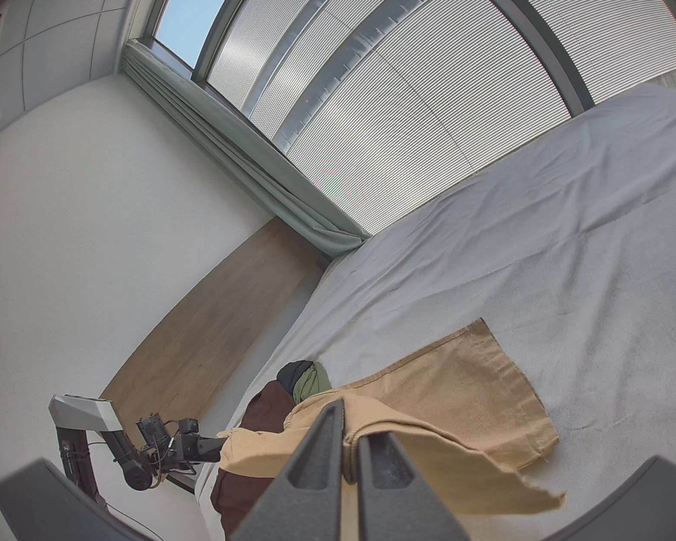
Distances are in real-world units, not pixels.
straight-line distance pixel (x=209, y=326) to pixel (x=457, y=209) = 1135 mm
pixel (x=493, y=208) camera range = 545 mm
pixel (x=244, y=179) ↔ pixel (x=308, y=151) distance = 420 mm
